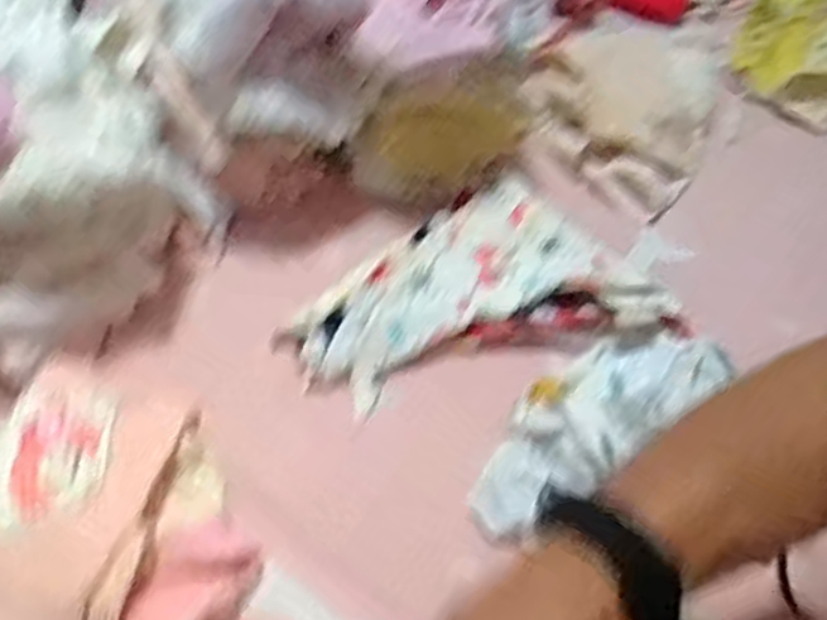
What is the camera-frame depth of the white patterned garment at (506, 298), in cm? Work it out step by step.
Edge pixels: (274, 349), (623, 258)
Real size across the view: about 24.5 cm
Size in pixels = sqrt((623 - 274)^2 + (349 - 258)^2) = 361 px
Focal length: about 930 px
Distance = focal length * real size / size in pixels = 930 * 24.5 / 361 = 63.1 cm
